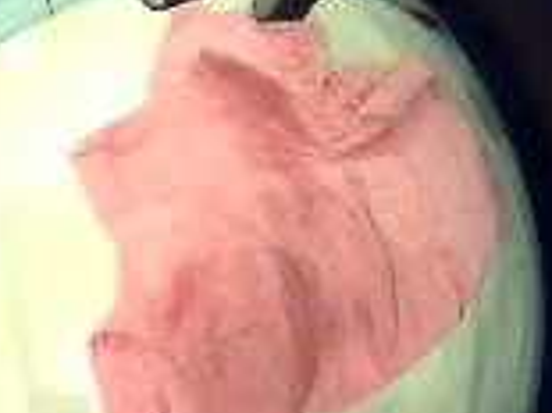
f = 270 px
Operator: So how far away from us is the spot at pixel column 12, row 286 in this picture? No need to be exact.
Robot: 5 inches.
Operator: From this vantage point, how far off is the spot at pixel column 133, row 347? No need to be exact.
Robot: 6 inches.
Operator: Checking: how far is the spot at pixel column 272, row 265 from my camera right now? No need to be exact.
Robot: 5 inches.
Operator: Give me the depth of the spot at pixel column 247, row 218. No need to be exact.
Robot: 7 inches.
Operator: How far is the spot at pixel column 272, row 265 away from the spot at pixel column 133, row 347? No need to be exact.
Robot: 4 inches.
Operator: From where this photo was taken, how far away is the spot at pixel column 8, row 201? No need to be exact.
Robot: 6 inches.
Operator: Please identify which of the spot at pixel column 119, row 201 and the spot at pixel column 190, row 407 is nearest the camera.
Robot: The spot at pixel column 190, row 407.
